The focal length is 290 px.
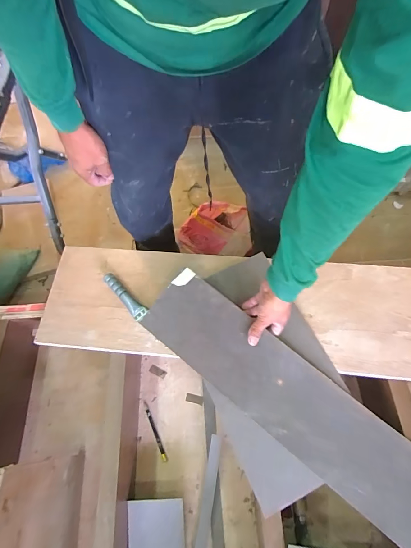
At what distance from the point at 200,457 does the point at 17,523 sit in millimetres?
377

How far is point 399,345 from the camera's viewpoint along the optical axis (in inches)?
24.59

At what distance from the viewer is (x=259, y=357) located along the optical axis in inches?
24.12

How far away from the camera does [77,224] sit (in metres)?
1.189

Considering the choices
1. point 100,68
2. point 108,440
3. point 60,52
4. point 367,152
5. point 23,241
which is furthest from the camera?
point 23,241

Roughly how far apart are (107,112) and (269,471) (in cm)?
71.6

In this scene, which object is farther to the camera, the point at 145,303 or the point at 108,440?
the point at 145,303

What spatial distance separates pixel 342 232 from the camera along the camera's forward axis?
386mm

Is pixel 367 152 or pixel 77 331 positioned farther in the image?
pixel 77 331

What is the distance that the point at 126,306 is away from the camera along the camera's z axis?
680mm

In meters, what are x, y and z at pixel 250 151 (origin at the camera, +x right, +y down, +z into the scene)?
(0.089, -0.244, 0.586)

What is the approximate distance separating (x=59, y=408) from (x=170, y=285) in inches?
18.04

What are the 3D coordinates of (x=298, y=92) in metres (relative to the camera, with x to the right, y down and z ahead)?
(0.156, -0.306, 0.495)

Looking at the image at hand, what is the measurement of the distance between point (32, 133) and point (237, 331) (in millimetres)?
795

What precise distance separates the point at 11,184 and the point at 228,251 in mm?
1014

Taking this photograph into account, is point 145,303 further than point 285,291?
Yes

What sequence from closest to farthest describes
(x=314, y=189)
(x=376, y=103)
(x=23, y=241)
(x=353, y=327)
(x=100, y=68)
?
(x=376, y=103) < (x=314, y=189) < (x=100, y=68) < (x=353, y=327) < (x=23, y=241)

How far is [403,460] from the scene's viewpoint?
0.547 m

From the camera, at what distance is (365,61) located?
0.228m

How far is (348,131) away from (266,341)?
1.438 ft

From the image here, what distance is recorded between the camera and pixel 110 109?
50.3cm

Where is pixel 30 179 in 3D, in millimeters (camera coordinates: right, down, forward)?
(-777, -422, 1311)

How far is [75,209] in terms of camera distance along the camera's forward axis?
47.71 inches
